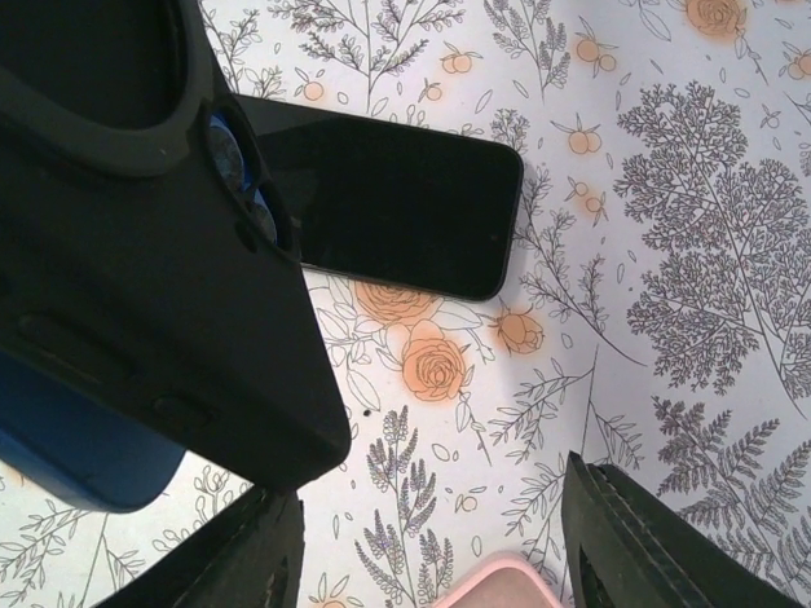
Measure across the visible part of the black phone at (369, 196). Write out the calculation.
Physical span ≈ 7.1 cm
Endpoints: (354, 277), (384, 122)
Span in pixels = sqrt((384 - 354)^2 + (277 - 122)^2) = 158 px
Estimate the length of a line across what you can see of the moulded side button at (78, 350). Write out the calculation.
Physical span ≈ 1.2 cm
Endpoints: (22, 316), (125, 378)
Span in pixels = sqrt((125 - 22)^2 + (378 - 316)^2) = 120 px
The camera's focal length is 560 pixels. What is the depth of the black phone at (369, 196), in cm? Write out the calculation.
Distance = focal length * physical span / span in pixels = 560 * 7.1 / 158 = 25.2 cm
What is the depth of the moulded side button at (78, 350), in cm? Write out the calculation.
Distance = focal length * physical span / span in pixels = 560 * 1.2 / 120 = 5.6 cm
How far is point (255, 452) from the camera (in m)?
0.075
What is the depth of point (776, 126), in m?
0.259
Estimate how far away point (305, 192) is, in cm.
23.8
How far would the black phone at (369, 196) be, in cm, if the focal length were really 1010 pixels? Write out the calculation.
Distance = focal length * physical span / span in pixels = 1010 * 7.1 / 158 = 45.4 cm
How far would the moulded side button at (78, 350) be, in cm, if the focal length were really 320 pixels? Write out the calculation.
Distance = focal length * physical span / span in pixels = 320 * 1.2 / 120 = 3.2 cm
